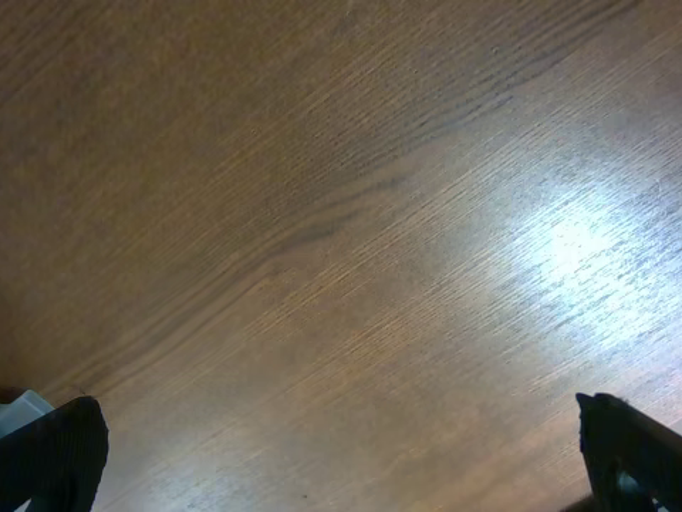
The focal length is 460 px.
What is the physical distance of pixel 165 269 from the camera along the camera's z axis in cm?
28.8

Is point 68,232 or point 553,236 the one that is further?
point 553,236

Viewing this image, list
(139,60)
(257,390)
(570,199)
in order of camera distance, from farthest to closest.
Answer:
(257,390)
(570,199)
(139,60)

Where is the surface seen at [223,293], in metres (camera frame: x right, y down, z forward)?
(-0.076, 0.024, 0.296)

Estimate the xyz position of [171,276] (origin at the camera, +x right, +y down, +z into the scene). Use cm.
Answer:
(-10.8, 1.3, 29.0)

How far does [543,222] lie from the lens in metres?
0.29

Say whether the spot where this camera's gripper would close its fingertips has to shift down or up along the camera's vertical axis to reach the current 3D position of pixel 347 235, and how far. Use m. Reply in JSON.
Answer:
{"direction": "up", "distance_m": 0.047}

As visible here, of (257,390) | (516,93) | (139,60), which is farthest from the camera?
(257,390)

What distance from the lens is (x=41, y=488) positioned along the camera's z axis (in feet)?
0.25

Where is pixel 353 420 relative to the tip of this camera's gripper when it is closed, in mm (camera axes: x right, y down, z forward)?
(12, 85, 242)

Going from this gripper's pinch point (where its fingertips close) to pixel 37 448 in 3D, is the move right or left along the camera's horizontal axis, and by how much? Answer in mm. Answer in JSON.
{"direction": "left", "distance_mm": 46}

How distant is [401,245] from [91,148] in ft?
0.63

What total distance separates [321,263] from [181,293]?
0.09 meters

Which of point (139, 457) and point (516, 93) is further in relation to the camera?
point (139, 457)

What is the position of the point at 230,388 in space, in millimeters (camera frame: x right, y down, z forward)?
(-77, 93, 321)

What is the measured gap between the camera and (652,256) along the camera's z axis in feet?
1.01

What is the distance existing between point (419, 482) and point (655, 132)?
0.964 ft

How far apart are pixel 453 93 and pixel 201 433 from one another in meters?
0.28

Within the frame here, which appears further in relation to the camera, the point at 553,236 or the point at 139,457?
the point at 139,457

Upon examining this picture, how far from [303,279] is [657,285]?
0.24 metres

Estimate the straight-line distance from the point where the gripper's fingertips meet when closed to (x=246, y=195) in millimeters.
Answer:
201

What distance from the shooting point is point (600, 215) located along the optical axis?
11.68 inches

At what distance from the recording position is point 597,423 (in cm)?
9.0

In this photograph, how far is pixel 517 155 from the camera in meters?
0.28

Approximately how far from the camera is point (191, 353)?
1.015ft

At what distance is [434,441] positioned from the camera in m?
0.35

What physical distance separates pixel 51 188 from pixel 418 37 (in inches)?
8.99
